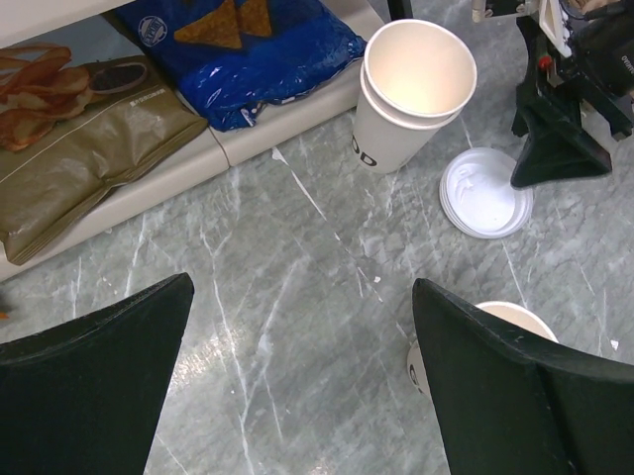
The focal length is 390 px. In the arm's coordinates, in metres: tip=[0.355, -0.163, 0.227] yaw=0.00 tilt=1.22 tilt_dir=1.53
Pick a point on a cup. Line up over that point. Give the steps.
Cup: at (419, 73)
Going straight down, the gripper lands at: (287, 336)
Error right in the image ≈ 0.098 m
Error up in the image ≈ 0.200 m
Image right, in the arm's axes = (cos(yaw), sin(yaw)) = (cos(0.00), sin(0.00)) = (1.000, 0.000)
Image up, in the arm's axes = (-sin(yaw), cos(yaw)) = (0.000, 1.000)
Move = error right * image right + error up * image up = 0.098 * (1.000, 0.000) + 0.200 * (0.000, 1.000) = (0.098, 0.200) m
New position = tip + move = (0.355, -0.163) + (0.098, 0.200) = (0.453, 0.037) m
Distance to move = sqrt(0.098^2 + 0.200^2) = 0.223 m
Already lined up (within 0.02 m)? 0.223 >= 0.02, so no
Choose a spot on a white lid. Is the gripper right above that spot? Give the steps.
White lid: at (480, 202)
Going straight down, the gripper lands at: (287, 336)
Error right in the image ≈ 0.189 m
Error up in the image ≈ 0.132 m
Image right, in the arm's axes = (cos(yaw), sin(yaw)) = (cos(0.00), sin(0.00)) = (1.000, 0.000)
Image up, in the arm's axes = (-sin(yaw), cos(yaw)) = (0.000, 1.000)
Move = error right * image right + error up * image up = 0.189 * (1.000, 0.000) + 0.132 * (0.000, 1.000) = (0.189, 0.132) m
New position = tip + move = (0.355, -0.163) + (0.189, 0.132) = (0.544, -0.031) m
Distance to move = sqrt(0.189^2 + 0.132^2) = 0.231 m
Lined up (within 0.02 m)? 0.231 >= 0.02, so no
